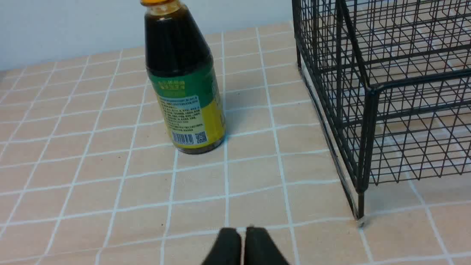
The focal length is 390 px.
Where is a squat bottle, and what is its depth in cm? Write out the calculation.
Position in the image: (184, 81)
Endpoints: (150, 81), (213, 68)
Span in pixels = sqrt((213 - 150)^2 + (81 - 68)^2) = 64 px
Actual span: about 5.2 cm
Depth = focal length * actual span / span in pixels = 390 * 5.2 / 64 = 31.7 cm
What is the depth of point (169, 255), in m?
0.285
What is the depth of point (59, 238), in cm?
31.3
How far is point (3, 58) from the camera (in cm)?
55.6
